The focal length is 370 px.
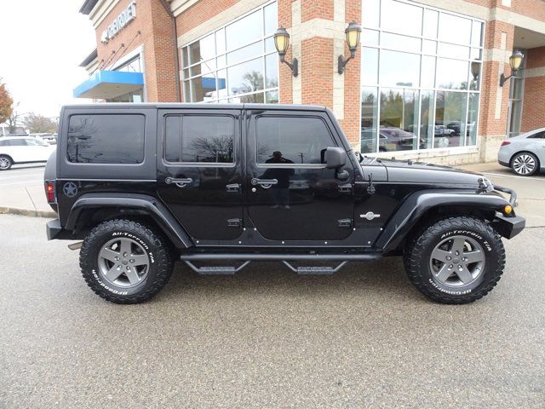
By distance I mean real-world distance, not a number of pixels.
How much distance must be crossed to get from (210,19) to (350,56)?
664 cm

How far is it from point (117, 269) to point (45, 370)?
1.14 metres

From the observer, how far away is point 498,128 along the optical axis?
14.0 metres

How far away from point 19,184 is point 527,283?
13852mm

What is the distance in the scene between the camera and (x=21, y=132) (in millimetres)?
54688

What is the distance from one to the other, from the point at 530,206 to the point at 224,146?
671 centimetres

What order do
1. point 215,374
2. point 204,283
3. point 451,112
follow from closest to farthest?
1. point 215,374
2. point 204,283
3. point 451,112

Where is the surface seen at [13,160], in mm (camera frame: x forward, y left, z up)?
(18516, 12848, 2173)

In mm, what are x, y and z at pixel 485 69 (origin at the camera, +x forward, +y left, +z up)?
(13359, -7626, 4825)

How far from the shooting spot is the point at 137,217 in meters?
3.65

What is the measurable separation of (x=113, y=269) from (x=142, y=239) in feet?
1.52

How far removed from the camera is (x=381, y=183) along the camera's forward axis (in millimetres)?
3498

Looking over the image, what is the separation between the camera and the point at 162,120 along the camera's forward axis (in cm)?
355

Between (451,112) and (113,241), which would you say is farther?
(451,112)

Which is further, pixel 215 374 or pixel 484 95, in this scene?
pixel 484 95

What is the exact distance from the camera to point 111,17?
2119 cm

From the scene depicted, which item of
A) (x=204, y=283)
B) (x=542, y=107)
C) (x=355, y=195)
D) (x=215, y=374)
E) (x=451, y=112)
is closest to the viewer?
(x=215, y=374)

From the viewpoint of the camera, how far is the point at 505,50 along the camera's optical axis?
44.4 feet

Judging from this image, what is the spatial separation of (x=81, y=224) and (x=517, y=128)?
2067 cm

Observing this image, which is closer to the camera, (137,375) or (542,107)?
(137,375)

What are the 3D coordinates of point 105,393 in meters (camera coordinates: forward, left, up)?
(2.38, 1.07, -1.20)

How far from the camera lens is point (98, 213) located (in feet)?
11.9

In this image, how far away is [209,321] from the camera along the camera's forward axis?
3279mm
